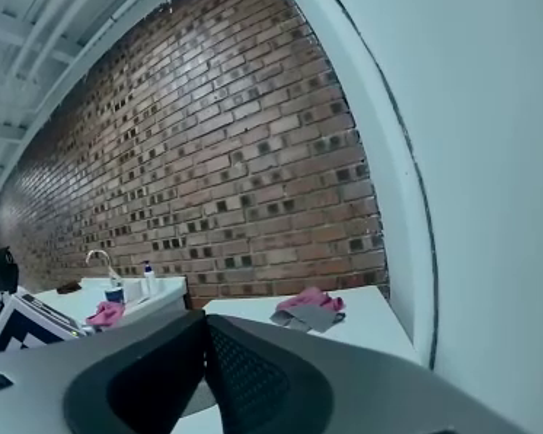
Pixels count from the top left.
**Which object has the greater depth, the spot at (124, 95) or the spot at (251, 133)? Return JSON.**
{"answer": "spot at (124, 95)"}

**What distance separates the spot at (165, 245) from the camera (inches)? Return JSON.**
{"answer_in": 38.9}

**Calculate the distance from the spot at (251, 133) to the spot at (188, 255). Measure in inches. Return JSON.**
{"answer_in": 24.1}

